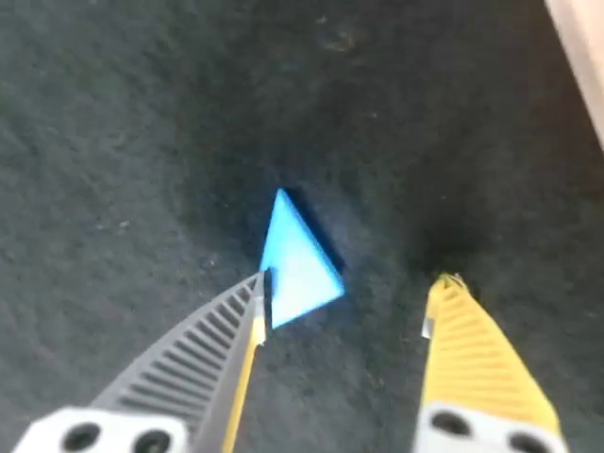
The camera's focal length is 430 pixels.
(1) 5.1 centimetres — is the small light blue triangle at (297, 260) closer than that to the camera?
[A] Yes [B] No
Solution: B
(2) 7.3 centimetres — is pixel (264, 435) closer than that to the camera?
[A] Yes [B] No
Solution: B
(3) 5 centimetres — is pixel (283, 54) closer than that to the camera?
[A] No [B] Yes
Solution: A
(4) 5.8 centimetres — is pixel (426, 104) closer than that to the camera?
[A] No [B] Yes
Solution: A
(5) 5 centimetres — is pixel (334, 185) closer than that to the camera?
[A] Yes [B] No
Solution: B
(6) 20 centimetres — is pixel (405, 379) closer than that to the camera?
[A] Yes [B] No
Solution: A
